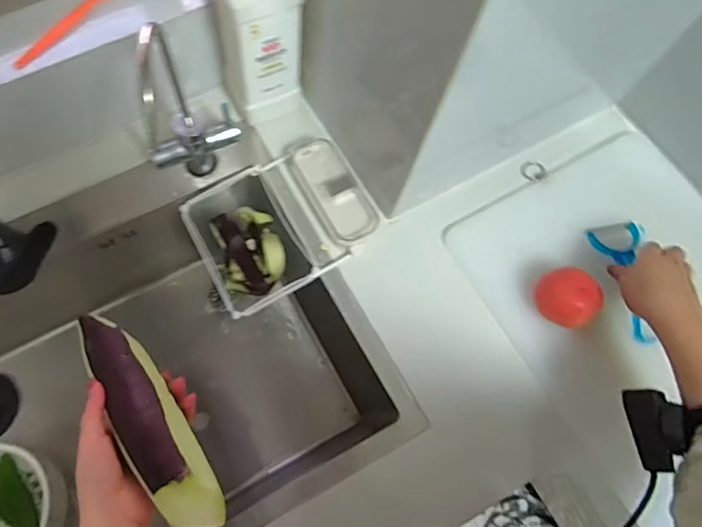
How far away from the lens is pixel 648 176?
67.5 cm

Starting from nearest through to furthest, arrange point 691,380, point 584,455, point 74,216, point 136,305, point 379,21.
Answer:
1. point 691,380
2. point 584,455
3. point 379,21
4. point 74,216
5. point 136,305

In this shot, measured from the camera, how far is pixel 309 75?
0.666 metres

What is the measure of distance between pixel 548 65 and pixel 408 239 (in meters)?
0.303

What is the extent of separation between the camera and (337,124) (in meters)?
0.673

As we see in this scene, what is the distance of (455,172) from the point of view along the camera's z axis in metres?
0.703

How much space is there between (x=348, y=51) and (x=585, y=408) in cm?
48.1

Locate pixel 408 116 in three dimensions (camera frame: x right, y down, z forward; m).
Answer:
(0.071, -0.190, 0.670)

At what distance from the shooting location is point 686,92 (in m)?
0.769

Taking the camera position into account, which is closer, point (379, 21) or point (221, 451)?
point (379, 21)

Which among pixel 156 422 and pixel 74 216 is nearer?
pixel 156 422

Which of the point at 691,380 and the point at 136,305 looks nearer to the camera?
the point at 691,380

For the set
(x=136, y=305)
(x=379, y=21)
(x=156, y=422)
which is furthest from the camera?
(x=136, y=305)

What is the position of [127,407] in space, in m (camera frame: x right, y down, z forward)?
(-0.181, 0.115, 0.403)

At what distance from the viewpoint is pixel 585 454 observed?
54.5 cm

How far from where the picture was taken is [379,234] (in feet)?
2.091

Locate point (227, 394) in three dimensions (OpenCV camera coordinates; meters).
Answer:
(-0.233, 0.243, 0.955)

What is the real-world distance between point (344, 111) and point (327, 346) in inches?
13.05

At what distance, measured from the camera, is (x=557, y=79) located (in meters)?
0.705

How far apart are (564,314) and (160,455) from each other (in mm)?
434

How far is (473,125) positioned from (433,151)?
6.2cm

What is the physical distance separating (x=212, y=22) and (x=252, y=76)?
77mm

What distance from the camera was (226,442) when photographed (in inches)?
36.71
